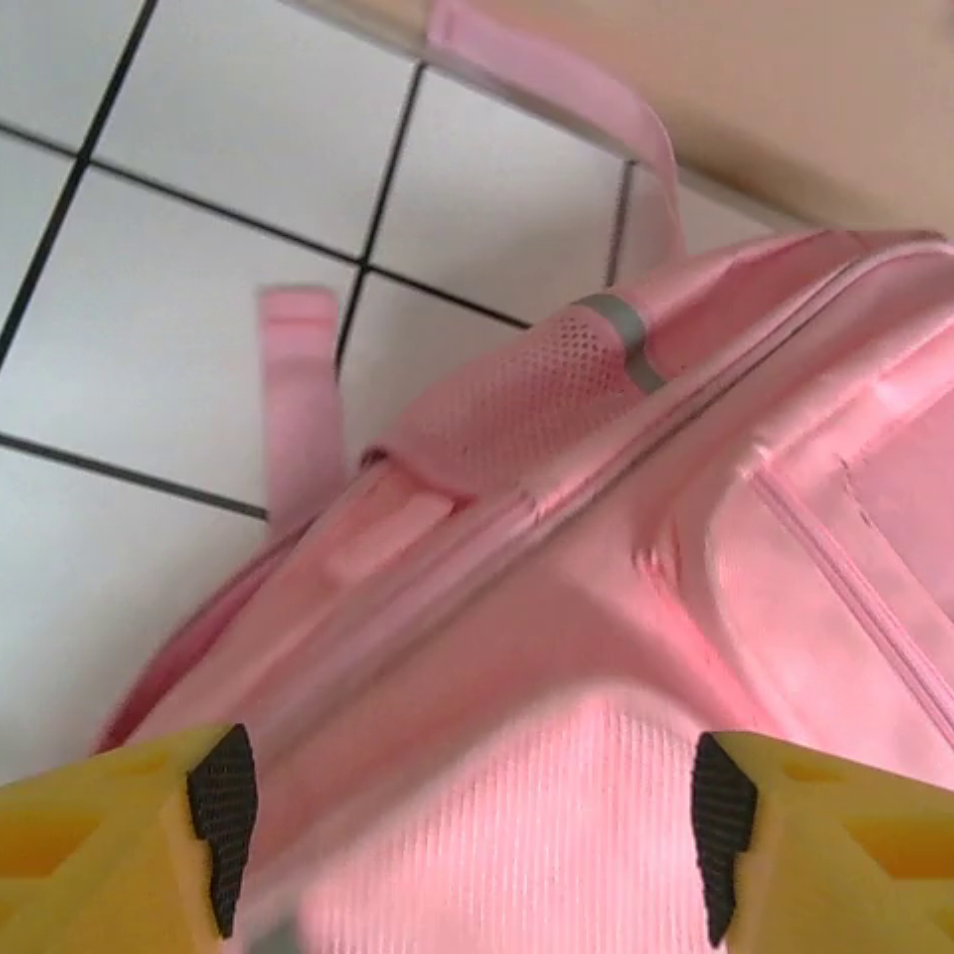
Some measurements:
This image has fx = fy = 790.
Q: From the wrist camera, does the bag at (664, 577) show up left or right of the gripper?
A: right
Q: Would the hand remain short of the bag at (664, 577) following a 4 cm forward move along its axis? (Y/N)
A: Y
